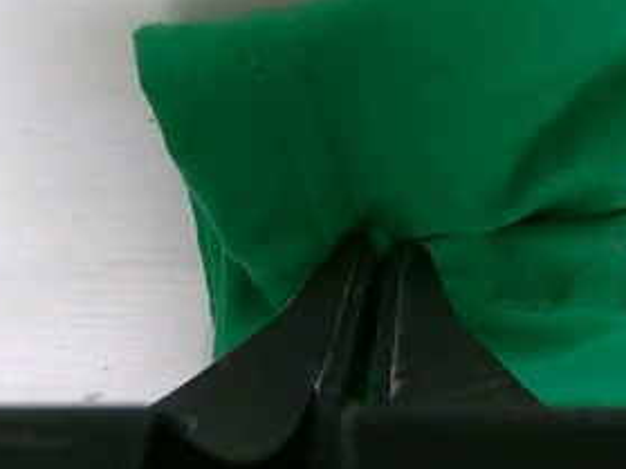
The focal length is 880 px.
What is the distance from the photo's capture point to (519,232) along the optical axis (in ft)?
0.487

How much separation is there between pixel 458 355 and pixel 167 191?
0.280 feet

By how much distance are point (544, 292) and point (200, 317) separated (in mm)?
76

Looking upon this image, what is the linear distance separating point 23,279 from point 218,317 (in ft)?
0.144

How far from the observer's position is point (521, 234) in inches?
5.84

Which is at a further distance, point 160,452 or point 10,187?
point 10,187

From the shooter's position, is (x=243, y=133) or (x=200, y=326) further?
(x=200, y=326)

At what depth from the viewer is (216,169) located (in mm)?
143

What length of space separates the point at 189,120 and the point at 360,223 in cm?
3.3

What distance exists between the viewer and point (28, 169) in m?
0.164

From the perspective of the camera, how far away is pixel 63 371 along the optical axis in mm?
209

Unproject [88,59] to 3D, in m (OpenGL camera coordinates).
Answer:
(-0.036, 0.028, -0.144)

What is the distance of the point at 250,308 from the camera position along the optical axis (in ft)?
0.541

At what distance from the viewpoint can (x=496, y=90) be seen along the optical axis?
130 mm

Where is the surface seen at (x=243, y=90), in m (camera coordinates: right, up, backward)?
(-0.010, 0.022, -0.135)

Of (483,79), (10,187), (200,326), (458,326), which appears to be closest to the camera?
(458,326)

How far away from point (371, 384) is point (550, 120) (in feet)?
0.207

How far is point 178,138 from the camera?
0.140 meters

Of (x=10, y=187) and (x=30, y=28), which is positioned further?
(x=10, y=187)

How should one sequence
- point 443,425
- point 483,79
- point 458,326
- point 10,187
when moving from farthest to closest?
point 10,187 → point 483,79 → point 458,326 → point 443,425

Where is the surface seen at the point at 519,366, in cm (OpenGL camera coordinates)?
(3.9, -2.5, -16.5)

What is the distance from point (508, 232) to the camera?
5.86 inches
